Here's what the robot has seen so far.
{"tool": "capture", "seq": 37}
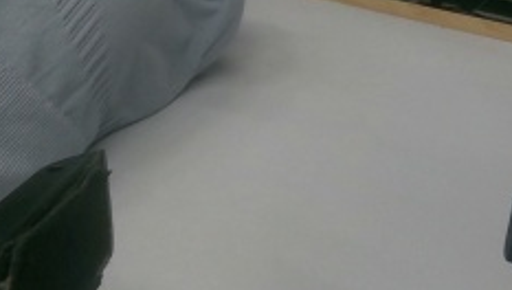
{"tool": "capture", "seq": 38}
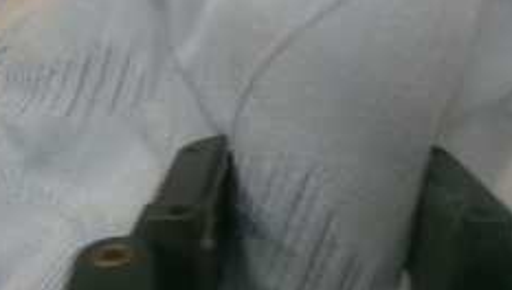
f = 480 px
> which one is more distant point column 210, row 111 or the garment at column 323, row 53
point column 210, row 111
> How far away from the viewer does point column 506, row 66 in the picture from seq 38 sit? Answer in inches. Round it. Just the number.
5
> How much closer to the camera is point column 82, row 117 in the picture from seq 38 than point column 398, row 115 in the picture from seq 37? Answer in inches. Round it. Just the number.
7
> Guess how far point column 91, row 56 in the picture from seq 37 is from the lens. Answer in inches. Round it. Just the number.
9
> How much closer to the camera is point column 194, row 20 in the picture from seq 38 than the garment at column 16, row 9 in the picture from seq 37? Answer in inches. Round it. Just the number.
4
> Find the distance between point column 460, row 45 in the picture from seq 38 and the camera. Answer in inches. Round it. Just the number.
3
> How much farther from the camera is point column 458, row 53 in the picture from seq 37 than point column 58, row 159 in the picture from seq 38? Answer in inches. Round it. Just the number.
10
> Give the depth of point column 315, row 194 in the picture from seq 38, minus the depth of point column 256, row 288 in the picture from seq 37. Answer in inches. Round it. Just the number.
-5
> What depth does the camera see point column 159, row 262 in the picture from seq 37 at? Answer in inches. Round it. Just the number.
8
